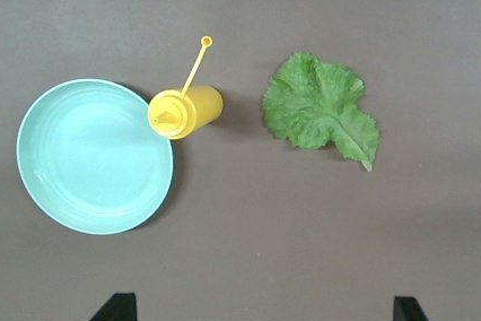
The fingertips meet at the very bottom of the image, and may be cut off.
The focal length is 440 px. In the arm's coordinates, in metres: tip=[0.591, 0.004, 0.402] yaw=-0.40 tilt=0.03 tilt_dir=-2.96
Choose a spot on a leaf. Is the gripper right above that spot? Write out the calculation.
Leaf: at (321, 109)
Spot straight below the gripper: (295, 150)
Gap right in the picture ≈ 0.034 m
Gap up in the picture ≈ 0.053 m
Picture right, in the arm's axes = (cos(yaw), sin(yaw)) = (cos(-0.40), sin(-0.40)) = (0.921, -0.389)
Picture up, in the arm's axes = (-sin(yaw), cos(yaw)) = (0.389, 0.921)
Move = gap right * picture right + gap up * picture up = 0.034 * (0.921, -0.389) + 0.053 * (0.389, 0.921) = (0.052, 0.036) m
New position = tip + move = (0.591, 0.004) + (0.052, 0.036) = (0.643, 0.040) m
Distance to move = sqrt(0.052^2 + 0.036^2) = 0.063 m
Lined up (within 0.02 m)? 0.063 >= 0.02, so no
